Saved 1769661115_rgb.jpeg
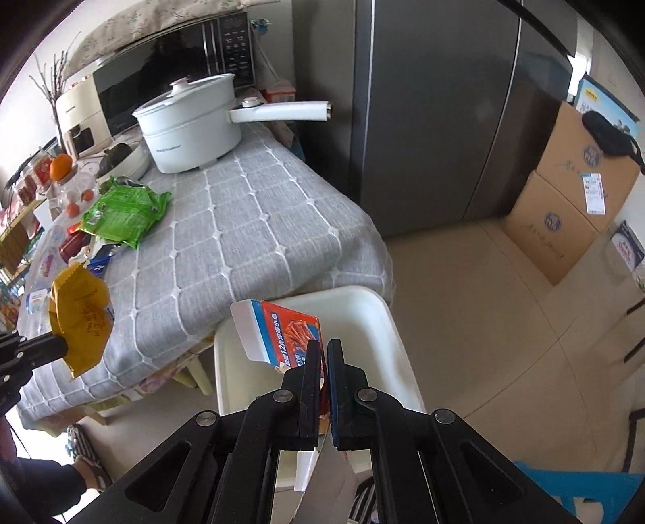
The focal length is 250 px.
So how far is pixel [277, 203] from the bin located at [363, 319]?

20.9 centimetres

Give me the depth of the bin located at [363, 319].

34.7 centimetres

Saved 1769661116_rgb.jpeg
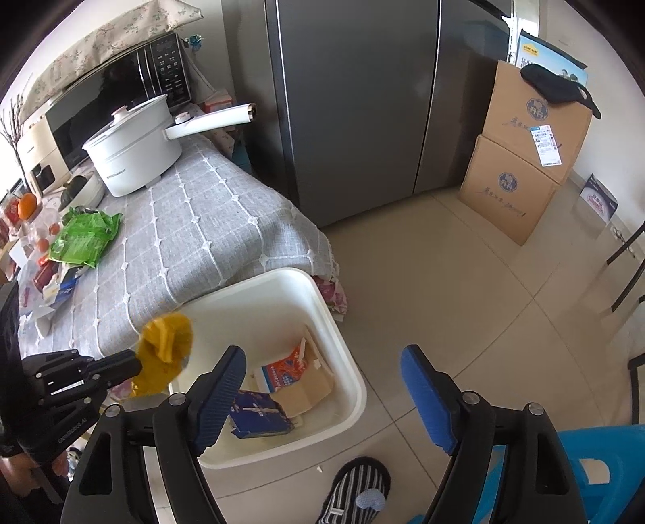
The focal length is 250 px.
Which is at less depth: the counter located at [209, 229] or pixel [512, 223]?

The counter located at [209, 229]

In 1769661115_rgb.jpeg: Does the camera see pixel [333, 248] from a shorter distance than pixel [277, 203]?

Yes

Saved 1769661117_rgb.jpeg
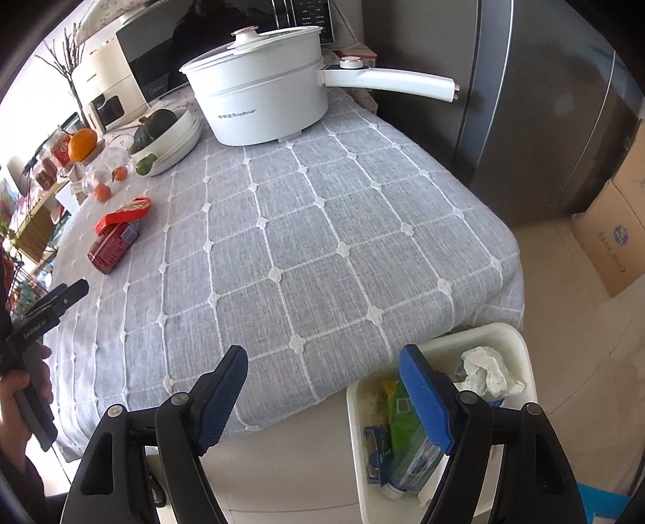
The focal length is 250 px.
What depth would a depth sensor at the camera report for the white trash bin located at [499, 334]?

23.9 centimetres

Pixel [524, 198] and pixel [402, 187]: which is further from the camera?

Pixel [524, 198]

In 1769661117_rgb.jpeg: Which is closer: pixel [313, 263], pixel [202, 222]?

Pixel [313, 263]

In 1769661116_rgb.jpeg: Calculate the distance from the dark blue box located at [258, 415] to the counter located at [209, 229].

30.5 centimetres

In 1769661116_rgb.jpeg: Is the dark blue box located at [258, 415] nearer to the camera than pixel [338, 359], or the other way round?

Pixel [338, 359]

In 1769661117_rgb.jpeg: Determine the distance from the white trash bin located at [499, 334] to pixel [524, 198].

44.9 centimetres

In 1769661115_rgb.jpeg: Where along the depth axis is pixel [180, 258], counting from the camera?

29.8 centimetres

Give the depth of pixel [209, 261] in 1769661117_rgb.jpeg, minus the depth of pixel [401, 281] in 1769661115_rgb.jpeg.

-39.2 centimetres

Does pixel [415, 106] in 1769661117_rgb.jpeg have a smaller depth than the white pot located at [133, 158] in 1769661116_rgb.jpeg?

No

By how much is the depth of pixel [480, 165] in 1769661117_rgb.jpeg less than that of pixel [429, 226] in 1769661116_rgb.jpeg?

41.3 centimetres

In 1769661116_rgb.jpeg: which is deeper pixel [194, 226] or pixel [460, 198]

Pixel [460, 198]

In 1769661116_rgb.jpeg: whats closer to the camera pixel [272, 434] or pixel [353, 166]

Pixel [272, 434]

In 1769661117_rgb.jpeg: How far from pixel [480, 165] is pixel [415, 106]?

25.2 centimetres

